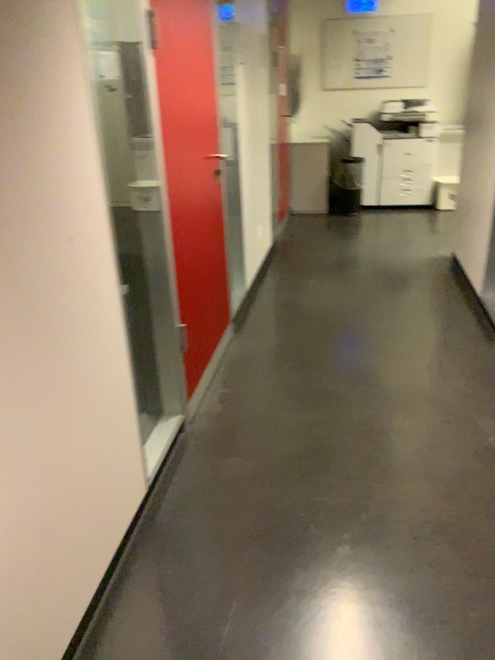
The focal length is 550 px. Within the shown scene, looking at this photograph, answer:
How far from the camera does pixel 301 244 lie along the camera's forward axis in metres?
4.98

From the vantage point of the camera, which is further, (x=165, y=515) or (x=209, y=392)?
(x=209, y=392)

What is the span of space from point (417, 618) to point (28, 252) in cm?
140

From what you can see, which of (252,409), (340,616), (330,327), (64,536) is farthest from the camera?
(330,327)

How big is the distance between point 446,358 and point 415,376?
276mm

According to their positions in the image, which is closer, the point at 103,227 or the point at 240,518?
the point at 103,227

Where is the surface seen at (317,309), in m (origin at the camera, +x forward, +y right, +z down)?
(3.58, 0.46, -0.09)

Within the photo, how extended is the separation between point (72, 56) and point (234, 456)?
153 centimetres

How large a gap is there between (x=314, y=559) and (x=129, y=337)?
3.64ft

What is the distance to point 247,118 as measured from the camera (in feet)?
13.1

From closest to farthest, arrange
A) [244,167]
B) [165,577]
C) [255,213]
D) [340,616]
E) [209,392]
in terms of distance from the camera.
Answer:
[340,616]
[165,577]
[209,392]
[244,167]
[255,213]

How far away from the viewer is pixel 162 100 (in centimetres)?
206

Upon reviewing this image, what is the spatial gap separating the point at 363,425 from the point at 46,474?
4.80 ft

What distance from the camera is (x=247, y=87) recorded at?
3.98 m

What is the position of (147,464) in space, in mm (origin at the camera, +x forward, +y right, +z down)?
(2107, -384, 546)

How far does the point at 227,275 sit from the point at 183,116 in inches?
45.1

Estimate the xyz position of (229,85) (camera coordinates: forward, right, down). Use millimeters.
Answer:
(3604, -112, -1572)

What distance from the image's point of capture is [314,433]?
234 centimetres

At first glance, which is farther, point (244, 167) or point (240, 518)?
point (244, 167)

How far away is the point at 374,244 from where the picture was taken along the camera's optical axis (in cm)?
489

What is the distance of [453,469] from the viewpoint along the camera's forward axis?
2072 mm

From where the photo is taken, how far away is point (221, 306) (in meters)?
3.22

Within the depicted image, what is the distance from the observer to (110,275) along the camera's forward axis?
5.56ft
